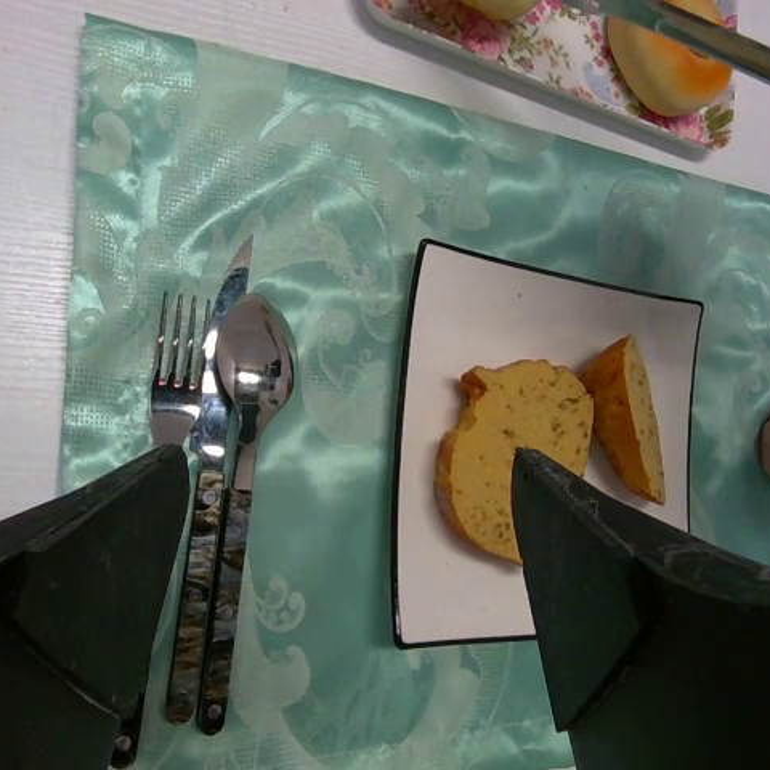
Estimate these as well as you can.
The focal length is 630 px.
- Which is in closer range of the fingertips, the bread slice near (533, 405) or the floral tray near (554, 48)?
- The bread slice
